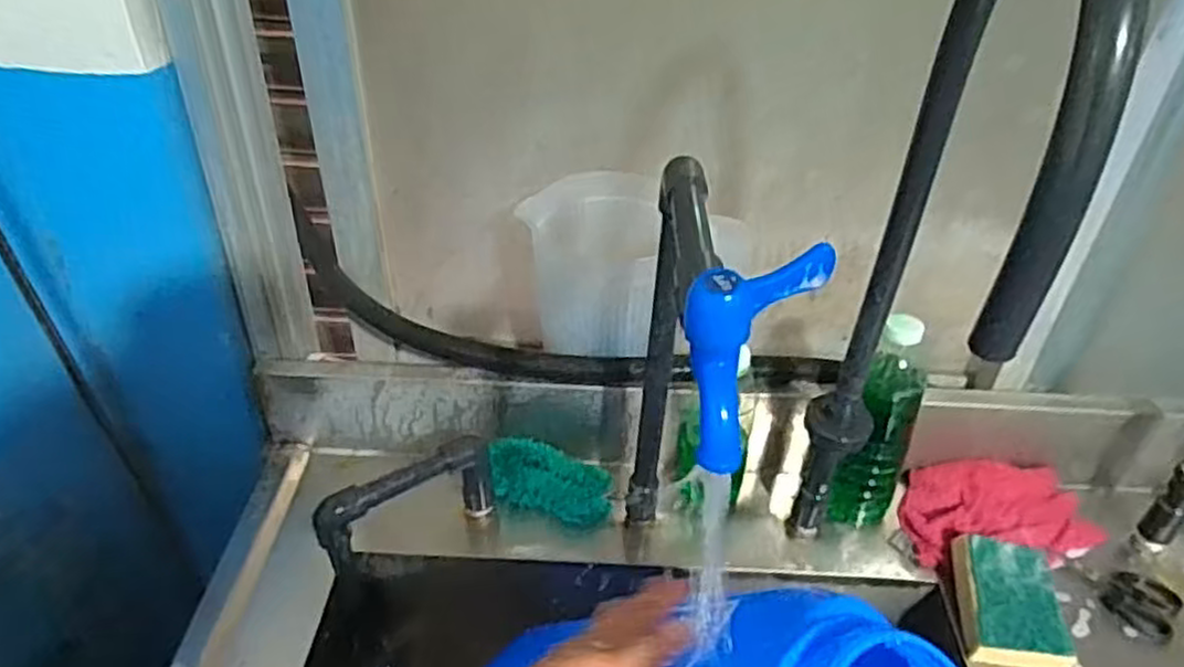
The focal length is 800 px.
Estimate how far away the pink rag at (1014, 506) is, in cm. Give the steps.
Opposite edges: (911, 549), (1107, 533)
Real span ≈ 17.9 cm
Span in pixels = √((1107 − 911)² + (549 − 533)²) = 197 px
Depth = focal length × real span / span in pixels = 800 × 17.9 / 197 = 72.7 cm
